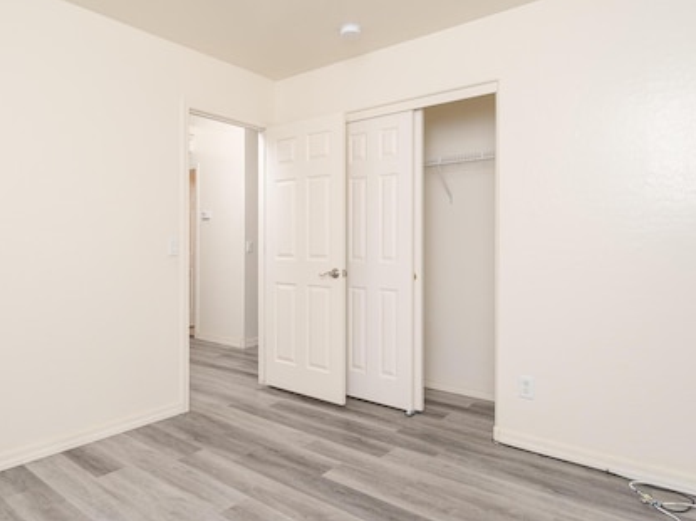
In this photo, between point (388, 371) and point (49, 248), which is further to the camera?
point (388, 371)

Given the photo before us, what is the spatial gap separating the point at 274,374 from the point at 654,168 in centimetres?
278

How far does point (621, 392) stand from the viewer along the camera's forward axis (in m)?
2.63

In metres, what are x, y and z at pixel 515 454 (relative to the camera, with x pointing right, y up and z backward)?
(0.90, -1.07, -2.79)

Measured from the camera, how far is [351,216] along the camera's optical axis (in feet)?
12.0

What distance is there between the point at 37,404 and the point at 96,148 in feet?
4.81

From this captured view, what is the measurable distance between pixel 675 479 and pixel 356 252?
2.16 metres

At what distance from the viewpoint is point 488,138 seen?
12.2 feet

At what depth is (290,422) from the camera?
10.2ft

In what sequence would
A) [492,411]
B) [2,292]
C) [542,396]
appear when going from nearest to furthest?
[2,292], [542,396], [492,411]

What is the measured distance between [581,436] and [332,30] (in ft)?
8.92

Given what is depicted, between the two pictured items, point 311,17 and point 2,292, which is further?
point 311,17

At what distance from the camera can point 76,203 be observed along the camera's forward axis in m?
2.61

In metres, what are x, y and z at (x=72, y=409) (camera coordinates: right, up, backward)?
(-1.56, -0.85, -2.60)

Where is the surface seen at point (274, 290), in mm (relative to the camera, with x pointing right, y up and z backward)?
(-602, -240, -3839)

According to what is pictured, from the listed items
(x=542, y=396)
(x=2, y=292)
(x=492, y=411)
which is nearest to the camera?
(x=2, y=292)

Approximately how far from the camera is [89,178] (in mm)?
2671

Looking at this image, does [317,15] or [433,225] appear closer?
[317,15]

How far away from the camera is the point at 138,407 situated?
2942mm

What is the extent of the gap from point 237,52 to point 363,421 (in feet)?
8.66

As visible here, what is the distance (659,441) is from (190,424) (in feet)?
8.33

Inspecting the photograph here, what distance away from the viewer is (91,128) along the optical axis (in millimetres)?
2674

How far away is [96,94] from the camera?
2699 millimetres
